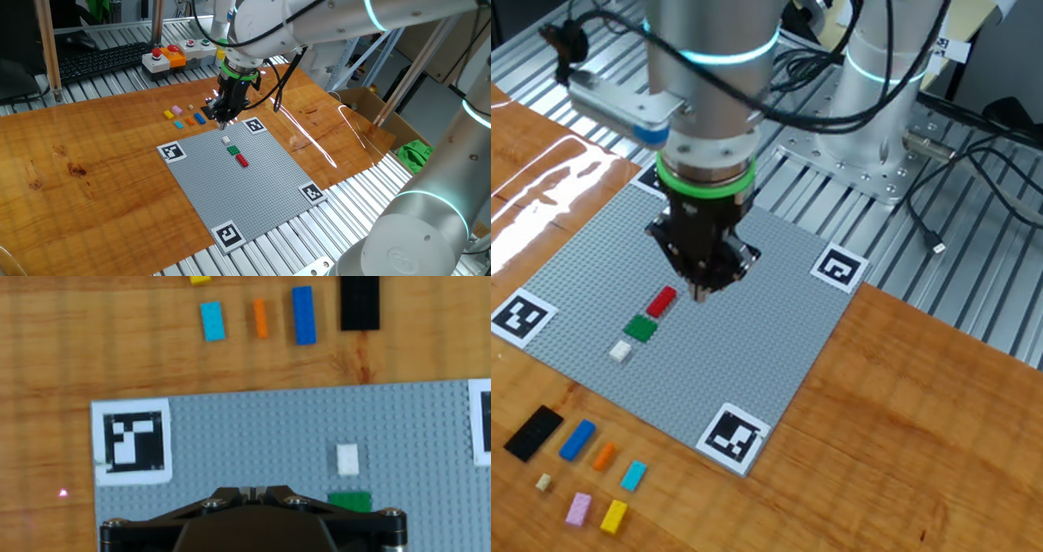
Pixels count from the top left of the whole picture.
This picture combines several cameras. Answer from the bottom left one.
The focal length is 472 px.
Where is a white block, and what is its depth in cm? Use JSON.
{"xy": [346, 457], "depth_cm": 38.9}
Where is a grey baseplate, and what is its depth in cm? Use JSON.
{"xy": [421, 491], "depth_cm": 39.3}
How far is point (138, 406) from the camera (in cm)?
40.4
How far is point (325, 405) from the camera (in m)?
0.399
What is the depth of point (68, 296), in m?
0.413
